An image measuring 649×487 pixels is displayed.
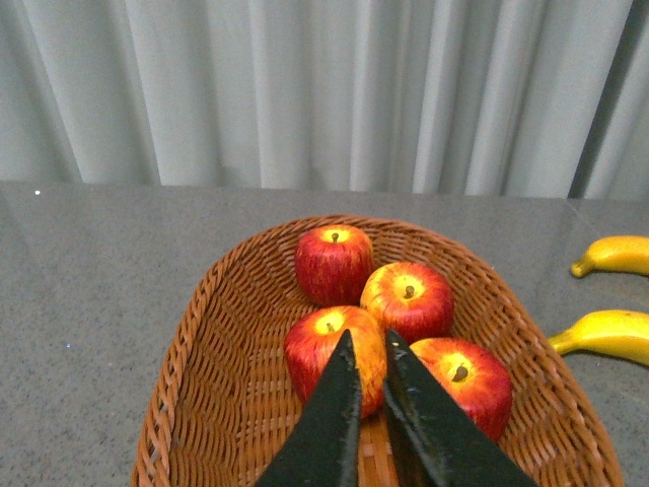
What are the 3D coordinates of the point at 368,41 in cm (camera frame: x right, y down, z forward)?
(5.8, -27.1, 52.4)

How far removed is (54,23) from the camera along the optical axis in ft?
1.76

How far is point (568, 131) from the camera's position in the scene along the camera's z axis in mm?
568

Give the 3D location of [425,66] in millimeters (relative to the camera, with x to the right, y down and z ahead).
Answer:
(140, -254, 560)

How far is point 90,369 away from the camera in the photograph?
0.32 meters

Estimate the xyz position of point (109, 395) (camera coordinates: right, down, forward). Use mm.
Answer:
(-163, 110, 303)

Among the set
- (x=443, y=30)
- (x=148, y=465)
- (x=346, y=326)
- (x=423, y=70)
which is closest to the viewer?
(x=148, y=465)

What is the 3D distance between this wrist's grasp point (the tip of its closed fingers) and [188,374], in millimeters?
181

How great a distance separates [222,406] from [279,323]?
0.340 feet

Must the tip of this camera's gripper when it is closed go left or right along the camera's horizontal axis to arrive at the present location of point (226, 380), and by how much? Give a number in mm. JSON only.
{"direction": "left", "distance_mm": 77}

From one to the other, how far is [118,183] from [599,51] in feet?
2.38

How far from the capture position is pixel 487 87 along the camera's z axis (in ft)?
1.82

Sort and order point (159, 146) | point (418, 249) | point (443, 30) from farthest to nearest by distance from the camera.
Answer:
1. point (159, 146)
2. point (443, 30)
3. point (418, 249)

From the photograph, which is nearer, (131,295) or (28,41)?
(131,295)

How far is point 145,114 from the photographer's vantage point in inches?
24.57

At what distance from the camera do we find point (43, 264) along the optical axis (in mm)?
458

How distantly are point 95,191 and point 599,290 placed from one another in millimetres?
701

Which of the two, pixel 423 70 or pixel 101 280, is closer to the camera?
pixel 101 280

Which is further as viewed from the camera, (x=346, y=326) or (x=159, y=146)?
(x=159, y=146)

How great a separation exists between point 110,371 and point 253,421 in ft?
0.45

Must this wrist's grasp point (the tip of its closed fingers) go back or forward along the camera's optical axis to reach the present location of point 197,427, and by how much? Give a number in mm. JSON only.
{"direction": "forward", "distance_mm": 128}

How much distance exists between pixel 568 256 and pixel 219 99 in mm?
525

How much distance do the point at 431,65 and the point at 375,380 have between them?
45.9cm

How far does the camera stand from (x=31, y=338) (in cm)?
35.5

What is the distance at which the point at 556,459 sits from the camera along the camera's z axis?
0.21 meters

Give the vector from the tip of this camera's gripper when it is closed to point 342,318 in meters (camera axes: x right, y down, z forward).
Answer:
(0.003, 0.023, 0.162)

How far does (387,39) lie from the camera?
0.54 metres
